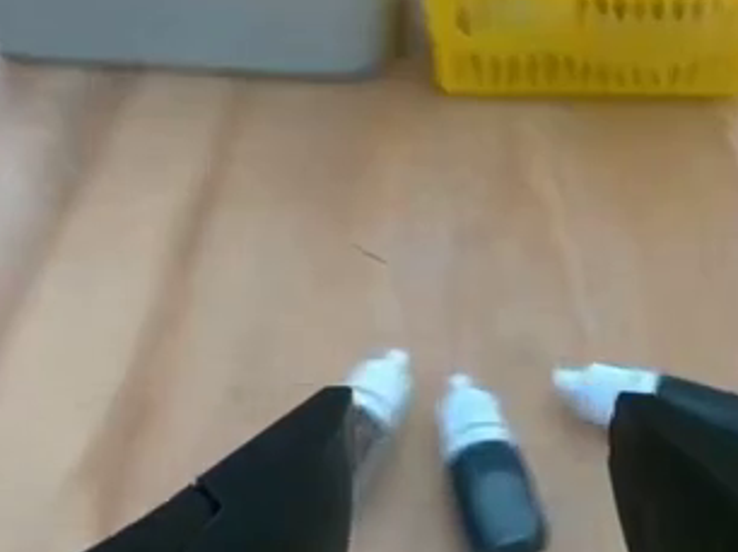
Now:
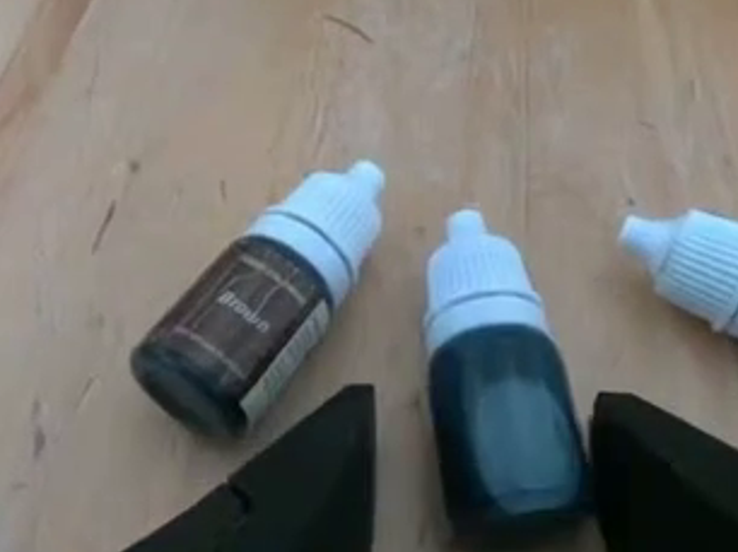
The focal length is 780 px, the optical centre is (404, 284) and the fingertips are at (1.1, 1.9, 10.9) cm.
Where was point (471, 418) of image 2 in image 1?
[476, 495]
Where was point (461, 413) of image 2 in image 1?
[470, 493]
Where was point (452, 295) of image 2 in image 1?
[454, 426]
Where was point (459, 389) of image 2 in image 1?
[466, 479]
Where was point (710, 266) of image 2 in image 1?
[605, 396]
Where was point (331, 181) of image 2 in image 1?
[377, 365]
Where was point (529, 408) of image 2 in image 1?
[507, 487]
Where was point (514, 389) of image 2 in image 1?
[498, 477]
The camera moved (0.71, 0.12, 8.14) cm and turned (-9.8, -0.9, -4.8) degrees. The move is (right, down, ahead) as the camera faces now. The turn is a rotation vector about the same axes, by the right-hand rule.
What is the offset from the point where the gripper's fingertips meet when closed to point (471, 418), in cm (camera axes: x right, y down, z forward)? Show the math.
Match in image 1: (476, 495)
Lens distortion: small
With the camera's turn undone = (476, 495) rotated by (9.8, 0.9, 4.8) degrees = (474, 363)
Shift in y = 363 − 418 = -55 px
Pixels from centre = 363 − 284 = 79 px
Depth = (focal length × move down − pixels from centre × move ahead) ÷ shift = (780 × 0.12 − 79 × 8.14) ÷ (-55) = (93.6 − 643.06) ÷ (-55) = -549.46 ÷ (-55) = 10.0 cm
Right of the camera = (x − centre x) × depth ÷ focal length = (471 − 404) × 10.0 ÷ 780 = 0.9 cm
Down from the camera = (y − centre y) × depth ÷ focal length = (418 − 284) × 10.0 ÷ 780 = 1.7 cm
From the fingertips = (right, down, depth) − fingertips = (0.9, 1.7, 10.0) − (1.1, 1.9, 10.9) = (-0.2, -0.2, -0.9) cm
Between the fingers? yes
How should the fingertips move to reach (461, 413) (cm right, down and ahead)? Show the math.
Match in image 1: (470, 493)
Lens distortion: small
With the camera's turn undone = (470, 493) rotated by (9.8, 0.9, 4.8) degrees = (468, 360)
Shift in y = 360 − 413 = -53 px
Pixels from centre = 360 − 284 = 76 px
Depth = (focal length × move down − pixels from centre × move ahead) ÷ shift = (780 × 0.12 − 76 × 8.14) ÷ (-53) = (93.6 − 618.64) ÷ (-53) = -525.04 ÷ (-53) = 9.9 cm
Right of the camera = (x − centre x) × depth ÷ focal length = (461 − 404) × 9.9 ÷ 780 = 0.7 cm
Down from the camera = (y − centre y) × depth ÷ focal length = (413 − 284) × 9.9 ÷ 780 = 1.6 cm
From the fingertips = (right, down, depth) − fingertips = (0.7, 1.6, 9.9) − (1.1, 1.9, 10.9) = (-0.4, -0.3, -1.0) cm
Between the fingers? yes
